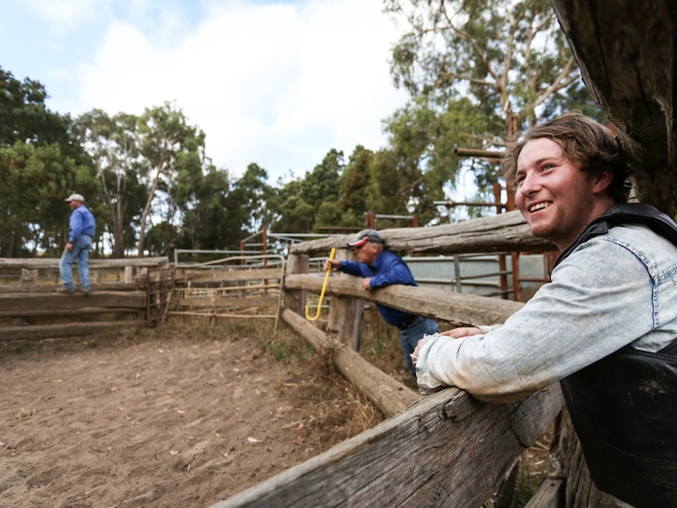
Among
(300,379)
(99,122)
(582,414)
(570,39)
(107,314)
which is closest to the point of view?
(570,39)

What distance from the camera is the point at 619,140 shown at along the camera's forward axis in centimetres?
105

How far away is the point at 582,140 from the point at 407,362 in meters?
3.05

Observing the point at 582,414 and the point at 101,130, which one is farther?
the point at 101,130

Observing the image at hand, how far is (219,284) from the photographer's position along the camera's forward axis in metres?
12.5

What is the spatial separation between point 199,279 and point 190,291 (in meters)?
0.53

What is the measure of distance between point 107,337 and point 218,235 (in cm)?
2523

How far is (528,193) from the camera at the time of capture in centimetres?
107

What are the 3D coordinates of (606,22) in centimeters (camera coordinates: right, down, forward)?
(41, -35, 52)

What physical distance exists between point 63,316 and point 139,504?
5971 millimetres

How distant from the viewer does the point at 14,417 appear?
3271 mm

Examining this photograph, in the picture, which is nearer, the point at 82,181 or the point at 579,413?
the point at 579,413

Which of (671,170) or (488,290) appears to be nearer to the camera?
(671,170)

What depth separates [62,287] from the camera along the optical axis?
22.0 ft

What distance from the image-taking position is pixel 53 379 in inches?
172

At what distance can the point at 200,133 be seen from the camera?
30.5 m

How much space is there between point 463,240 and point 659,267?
1.69m

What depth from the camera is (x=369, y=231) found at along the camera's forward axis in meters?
3.34

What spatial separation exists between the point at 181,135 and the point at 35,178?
1494cm

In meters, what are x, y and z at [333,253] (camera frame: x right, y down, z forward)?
(-0.05, -0.01, 3.91)

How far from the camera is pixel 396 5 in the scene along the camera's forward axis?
55.1 feet

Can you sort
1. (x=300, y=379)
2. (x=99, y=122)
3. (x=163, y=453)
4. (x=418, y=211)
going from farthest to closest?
(x=99, y=122), (x=418, y=211), (x=300, y=379), (x=163, y=453)

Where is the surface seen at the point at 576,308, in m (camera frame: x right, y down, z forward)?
(0.51, 0.12, 0.73)
